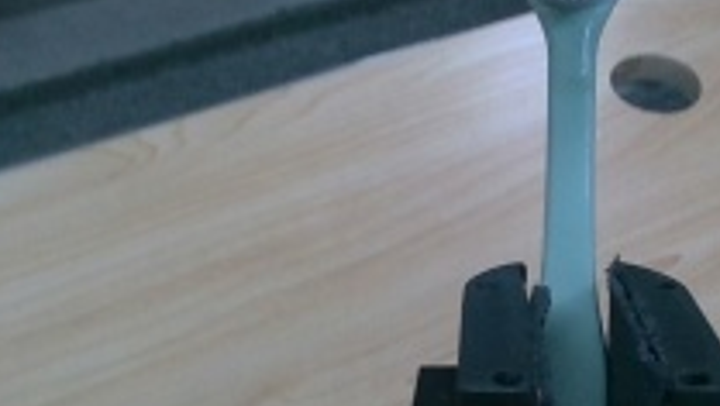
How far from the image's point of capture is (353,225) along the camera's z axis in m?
0.349

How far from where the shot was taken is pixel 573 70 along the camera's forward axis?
99 millimetres

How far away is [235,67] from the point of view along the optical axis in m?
1.486

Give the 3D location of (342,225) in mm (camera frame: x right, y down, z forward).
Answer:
(-7, 11, 350)

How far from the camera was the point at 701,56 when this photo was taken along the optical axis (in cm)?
40.8

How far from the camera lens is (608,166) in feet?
1.175

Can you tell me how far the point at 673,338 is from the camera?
0.261 feet

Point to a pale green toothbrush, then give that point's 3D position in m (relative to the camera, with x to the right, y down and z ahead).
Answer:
[573, 163], at (0.028, -0.005, 0.098)

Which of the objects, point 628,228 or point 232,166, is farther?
point 232,166

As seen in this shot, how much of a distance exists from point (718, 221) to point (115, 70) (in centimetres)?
134.1

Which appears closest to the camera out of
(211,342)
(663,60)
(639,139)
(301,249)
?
(211,342)

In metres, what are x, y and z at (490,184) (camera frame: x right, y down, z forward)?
(0.063, -0.009, 0.358)

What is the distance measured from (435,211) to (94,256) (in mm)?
151

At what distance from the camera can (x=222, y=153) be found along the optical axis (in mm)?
389

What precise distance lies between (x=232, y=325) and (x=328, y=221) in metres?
0.066

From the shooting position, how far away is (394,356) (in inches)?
11.77

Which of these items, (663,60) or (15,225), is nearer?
(15,225)

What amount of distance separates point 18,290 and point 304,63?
1.177 m
